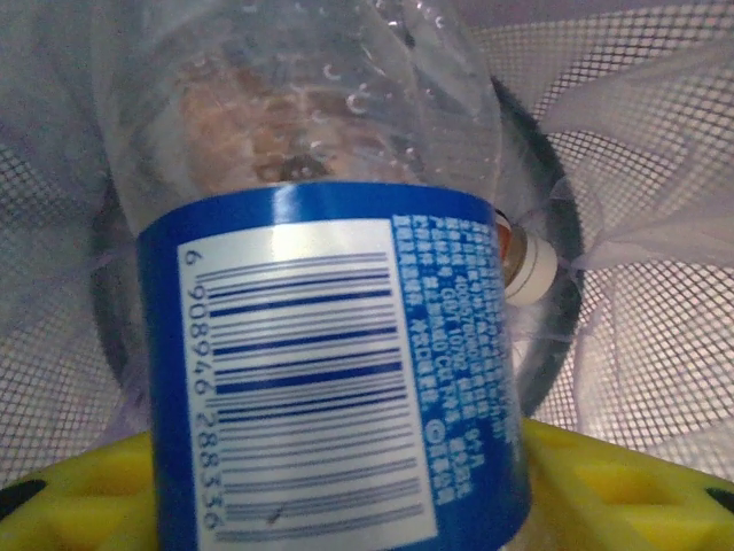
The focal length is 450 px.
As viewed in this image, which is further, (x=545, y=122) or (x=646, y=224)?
(x=545, y=122)

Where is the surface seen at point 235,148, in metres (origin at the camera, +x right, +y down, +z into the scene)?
(-0.019, -0.018, 0.064)

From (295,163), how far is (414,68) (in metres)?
0.031

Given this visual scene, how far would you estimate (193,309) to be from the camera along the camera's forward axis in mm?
55

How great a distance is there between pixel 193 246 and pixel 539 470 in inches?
2.50

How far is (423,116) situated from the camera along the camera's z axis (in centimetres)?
7.5

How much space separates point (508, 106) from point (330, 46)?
136 millimetres

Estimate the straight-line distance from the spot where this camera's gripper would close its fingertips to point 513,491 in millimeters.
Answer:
37

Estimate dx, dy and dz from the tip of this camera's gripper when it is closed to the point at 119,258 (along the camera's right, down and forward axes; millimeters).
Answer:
(-111, -41, 104)

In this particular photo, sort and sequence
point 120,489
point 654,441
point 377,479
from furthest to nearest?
point 654,441
point 120,489
point 377,479

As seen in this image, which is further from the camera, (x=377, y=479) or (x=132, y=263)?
(x=132, y=263)

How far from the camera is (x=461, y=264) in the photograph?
63 millimetres

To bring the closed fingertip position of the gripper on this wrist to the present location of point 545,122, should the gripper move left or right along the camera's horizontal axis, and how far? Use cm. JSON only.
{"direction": "right", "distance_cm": 7.0}

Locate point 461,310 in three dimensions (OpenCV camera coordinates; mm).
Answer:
(13, 5, 61)

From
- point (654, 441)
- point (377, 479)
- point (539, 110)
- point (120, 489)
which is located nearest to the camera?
point (377, 479)

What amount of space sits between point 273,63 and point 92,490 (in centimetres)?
7.1

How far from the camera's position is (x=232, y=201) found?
5.5 centimetres

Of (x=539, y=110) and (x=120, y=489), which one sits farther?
(x=539, y=110)

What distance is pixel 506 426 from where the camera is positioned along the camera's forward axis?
0.209 ft

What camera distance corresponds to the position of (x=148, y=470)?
0.229 ft

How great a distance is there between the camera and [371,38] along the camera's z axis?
73 mm

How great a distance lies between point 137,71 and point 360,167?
44 mm

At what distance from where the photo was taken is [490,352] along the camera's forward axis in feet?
0.210

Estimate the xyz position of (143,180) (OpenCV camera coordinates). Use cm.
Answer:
(-3.7, -1.6, 7.3)

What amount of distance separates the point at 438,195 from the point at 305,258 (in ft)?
0.071

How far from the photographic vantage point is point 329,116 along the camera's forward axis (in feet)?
0.217

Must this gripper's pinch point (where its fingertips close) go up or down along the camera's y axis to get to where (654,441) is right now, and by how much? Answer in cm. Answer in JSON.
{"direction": "down", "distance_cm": 2.1}
